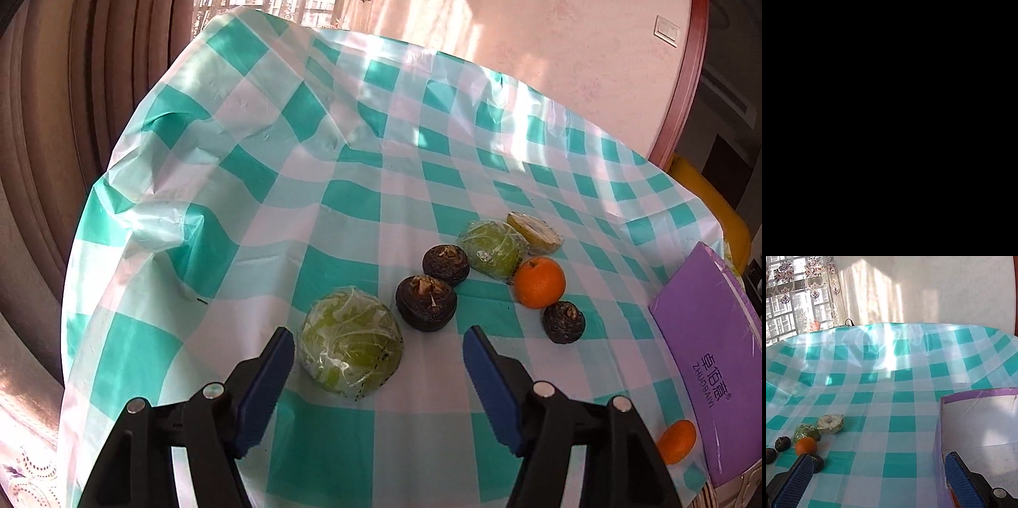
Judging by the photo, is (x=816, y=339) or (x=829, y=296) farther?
(x=829, y=296)

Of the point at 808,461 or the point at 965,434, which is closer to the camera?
the point at 808,461

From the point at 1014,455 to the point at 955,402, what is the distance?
168 mm

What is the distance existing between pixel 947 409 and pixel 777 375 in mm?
536

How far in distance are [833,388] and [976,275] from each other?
78.5 cm

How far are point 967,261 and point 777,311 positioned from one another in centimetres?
126.1

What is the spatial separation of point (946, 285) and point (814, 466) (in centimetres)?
95.9

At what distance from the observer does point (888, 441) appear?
0.34 metres

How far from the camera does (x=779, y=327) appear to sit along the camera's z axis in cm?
121.9

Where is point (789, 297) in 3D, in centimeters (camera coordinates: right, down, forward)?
(-73.3, -65.5, 110.8)

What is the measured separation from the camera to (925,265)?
0.88 metres

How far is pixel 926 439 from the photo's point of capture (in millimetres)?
344

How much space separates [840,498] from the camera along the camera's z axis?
23.6cm

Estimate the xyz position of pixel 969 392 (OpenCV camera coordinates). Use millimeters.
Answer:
(121, 14, 272)

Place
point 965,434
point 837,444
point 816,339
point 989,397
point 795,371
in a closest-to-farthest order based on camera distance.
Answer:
1. point 989,397
2. point 965,434
3. point 837,444
4. point 795,371
5. point 816,339

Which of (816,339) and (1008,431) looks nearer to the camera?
(1008,431)

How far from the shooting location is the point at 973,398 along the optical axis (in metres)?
0.27

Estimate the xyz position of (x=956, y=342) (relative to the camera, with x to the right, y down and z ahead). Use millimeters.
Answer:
(216, -136, 590)

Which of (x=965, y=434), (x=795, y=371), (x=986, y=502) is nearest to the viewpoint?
(x=986, y=502)

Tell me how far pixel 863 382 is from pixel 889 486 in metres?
0.38

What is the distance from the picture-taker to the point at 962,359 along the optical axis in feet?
1.83

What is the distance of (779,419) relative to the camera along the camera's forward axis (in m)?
0.43

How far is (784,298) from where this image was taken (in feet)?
3.57
